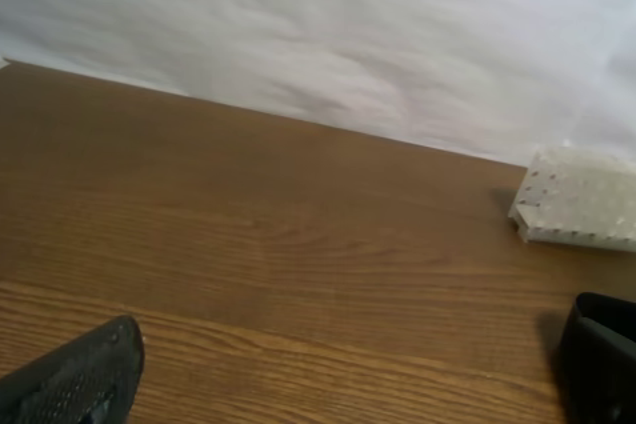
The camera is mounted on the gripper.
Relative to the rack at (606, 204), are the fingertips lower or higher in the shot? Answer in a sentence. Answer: In the shot, the fingertips appear lower than the rack at (606, 204).
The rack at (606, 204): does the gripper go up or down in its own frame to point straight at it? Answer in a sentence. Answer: You'd move down.
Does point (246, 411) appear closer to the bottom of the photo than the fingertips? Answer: Yes.
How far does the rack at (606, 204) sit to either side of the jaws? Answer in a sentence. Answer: My estimate is 0.249 m right.
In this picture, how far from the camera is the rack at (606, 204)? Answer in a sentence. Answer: The depth is 0.453 m.
